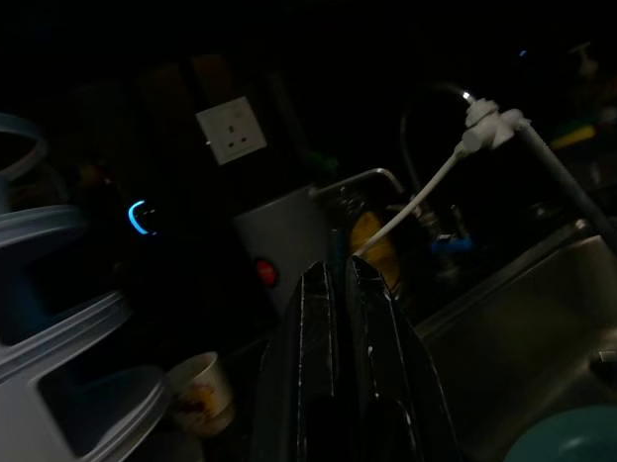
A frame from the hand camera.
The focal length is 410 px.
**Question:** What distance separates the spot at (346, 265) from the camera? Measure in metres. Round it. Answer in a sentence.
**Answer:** I'd say 0.10 m.

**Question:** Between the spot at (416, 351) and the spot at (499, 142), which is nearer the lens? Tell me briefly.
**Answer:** Should be the spot at (416, 351).

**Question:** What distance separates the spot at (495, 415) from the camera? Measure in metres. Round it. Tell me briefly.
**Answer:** About 0.56 m.

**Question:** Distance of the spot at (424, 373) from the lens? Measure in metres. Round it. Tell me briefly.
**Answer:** Approximately 0.07 m.

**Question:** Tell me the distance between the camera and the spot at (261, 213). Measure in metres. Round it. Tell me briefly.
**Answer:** 0.51 m from the camera.

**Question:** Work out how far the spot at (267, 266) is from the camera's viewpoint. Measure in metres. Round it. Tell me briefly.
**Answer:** Approximately 0.53 m.

